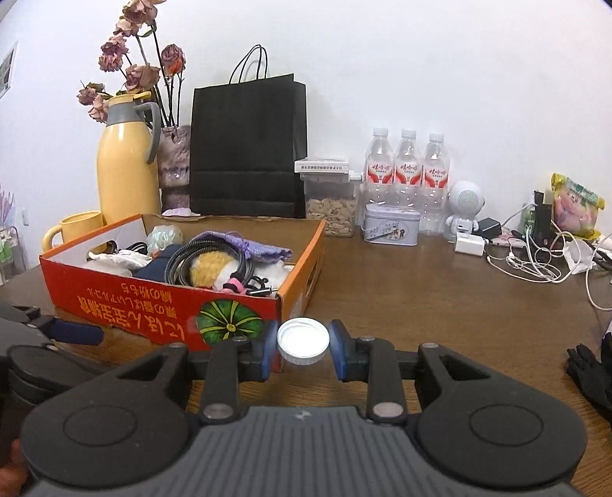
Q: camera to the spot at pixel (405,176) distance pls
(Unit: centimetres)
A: 57.1 cm
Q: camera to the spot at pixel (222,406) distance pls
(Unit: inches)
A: 2.2 in
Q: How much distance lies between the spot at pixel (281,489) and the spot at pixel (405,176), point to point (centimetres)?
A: 60.8 cm
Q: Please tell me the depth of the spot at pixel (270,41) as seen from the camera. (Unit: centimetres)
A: 58.0 cm
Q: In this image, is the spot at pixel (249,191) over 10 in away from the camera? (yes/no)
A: yes
